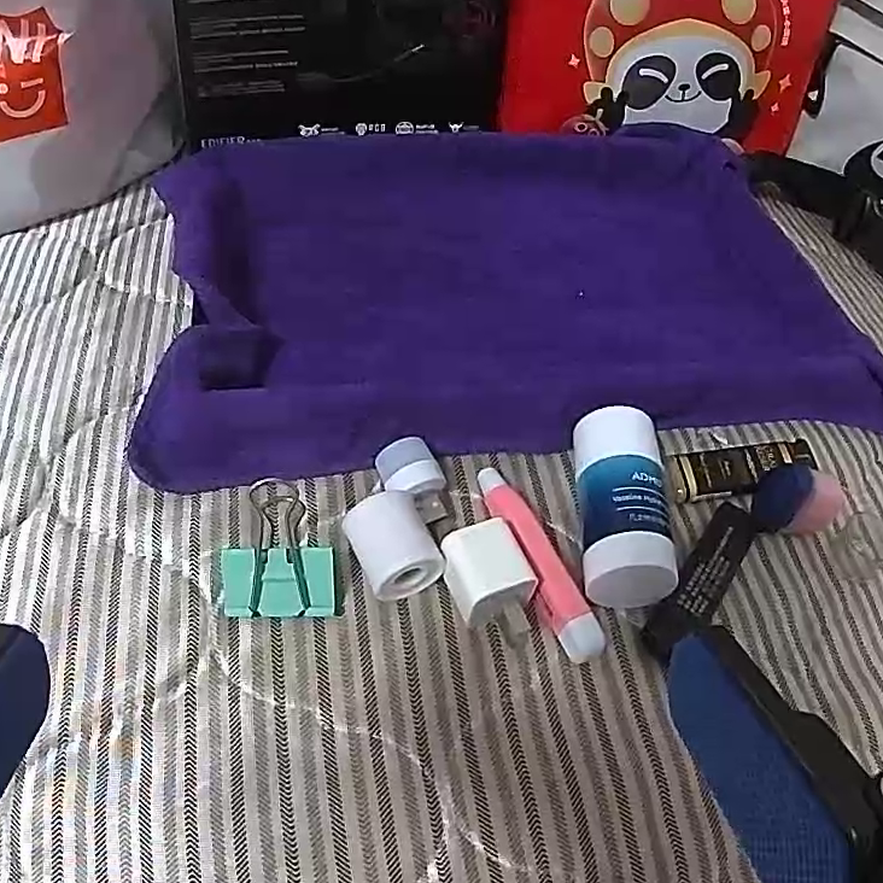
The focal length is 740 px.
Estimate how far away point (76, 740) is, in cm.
23.2
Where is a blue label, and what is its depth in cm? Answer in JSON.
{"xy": [624, 506], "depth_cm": 25.9}
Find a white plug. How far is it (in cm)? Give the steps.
Position in the image: (491, 574)
Endpoints: (464, 527), (506, 614)
Span in pixels = sqrt((506 - 464)**2 + (614 - 527)**2) = 97 px
Real span ~ 3.5 cm
Distance from the camera = focal length * real span / span in pixels = 740 * 3.5 / 97 = 26.7 cm
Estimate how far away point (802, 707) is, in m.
0.232
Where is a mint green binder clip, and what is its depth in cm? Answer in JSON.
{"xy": [280, 580], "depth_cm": 26.4}
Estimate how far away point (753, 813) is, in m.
0.075
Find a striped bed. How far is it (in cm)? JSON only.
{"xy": [253, 849], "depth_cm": 20.9}
